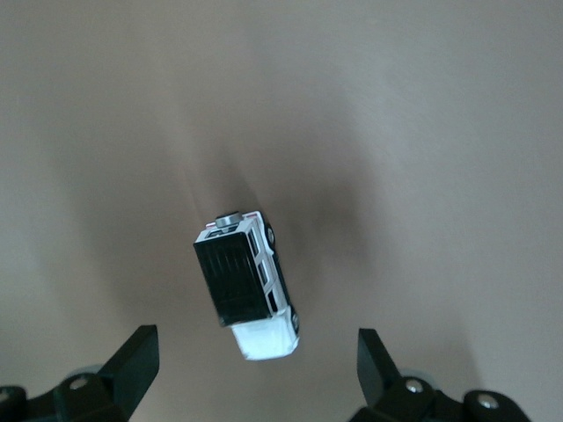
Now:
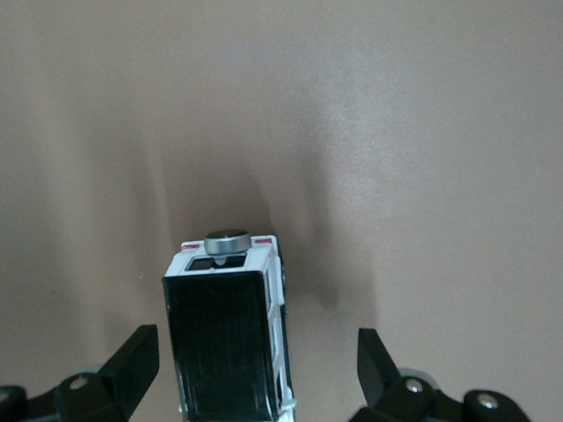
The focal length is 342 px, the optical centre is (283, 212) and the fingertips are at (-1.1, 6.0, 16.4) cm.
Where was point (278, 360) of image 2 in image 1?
[270, 284]
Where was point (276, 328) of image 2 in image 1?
[266, 266]
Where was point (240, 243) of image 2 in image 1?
[235, 218]
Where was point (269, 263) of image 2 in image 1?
[253, 227]
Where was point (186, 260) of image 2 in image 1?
[206, 233]
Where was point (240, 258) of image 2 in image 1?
[235, 227]
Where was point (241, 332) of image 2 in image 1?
[240, 266]
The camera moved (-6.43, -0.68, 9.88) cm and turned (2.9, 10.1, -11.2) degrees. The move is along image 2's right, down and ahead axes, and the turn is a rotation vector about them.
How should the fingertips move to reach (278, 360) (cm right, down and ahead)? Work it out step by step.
Same point in image 1: (270, 284)
Lens distortion: small
Without the rotation = (270, 284) rotated by (-2.9, -10.1, 11.2) degrees = (192, 294)
Parallax in x = 192 - 278 = -86 px
Pixels from centre = 192 - 283 = -91 px
Depth = (focal length · move right - pixels from centre · move ahead) / parallax = (342 · (-6.43) - (-91) · 9.88) / (-86) = (-2199.06 - (-899.08)) / (-86) = -1299.98 / (-86) = 15.1 cm
Right of the camera = (x - centre x) · depth / focal length = (278 - 283) · 15.1 / 342 = -0.2 cm
Down from the camera = (y - centre y) · depth / focal length = (360 - 212) · 15.1 / 342 = 6.5 cm
From the fingertips = (right, down, depth) - fingertips = (-0.2, 6.5, 15.1) - (-1.1, 6.0, 16.4) = (0.9, 0.5, -1.3) cm
If I closed now, would that point be between the fingertips? yes
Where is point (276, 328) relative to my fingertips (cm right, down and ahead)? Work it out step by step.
Same point in image 1: (266, 266)
Lens distortion: small
Without the rotation = (266, 266) rotated by (-2.9, -10.1, 11.2) degrees = (192, 275)
Parallax in x = 192 - 276 = -84 px
Pixels from centre = 192 - 283 = -91 px
Depth = (focal length · move right - pixels from centre · move ahead) / parallax = (342 · (-6.43) - (-91) · 9.88) / (-84) = (-2199.06 - (-899.08)) / (-84) = -1299.98 / (-84) = 15.5 cm
Right of the camera = (x - centre x) · depth / focal length = (276 - 283) · 15.5 / 342 = -0.3 cm
Down from the camera = (y - centre y) · depth / focal length = (328 - 212) · 15.5 / 342 = 5.3 cm
From the fingertips = (right, down, depth) - fingertips = (-0.3, 5.3, 15.5) - (-1.1, 6.0, 16.4) = (0.8, -0.7, -0.9) cm
If I closed now, would that point be between the fingertips? yes
